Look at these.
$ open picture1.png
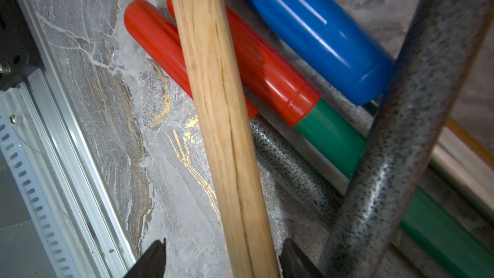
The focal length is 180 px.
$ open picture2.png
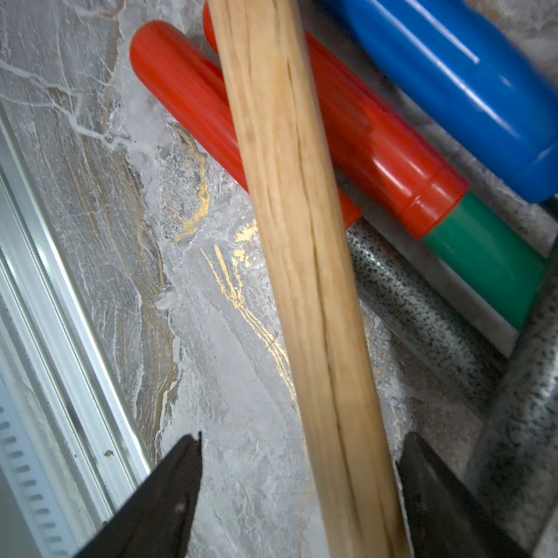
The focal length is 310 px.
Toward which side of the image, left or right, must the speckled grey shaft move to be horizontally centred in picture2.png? Left.
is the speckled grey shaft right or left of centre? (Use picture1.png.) Right.
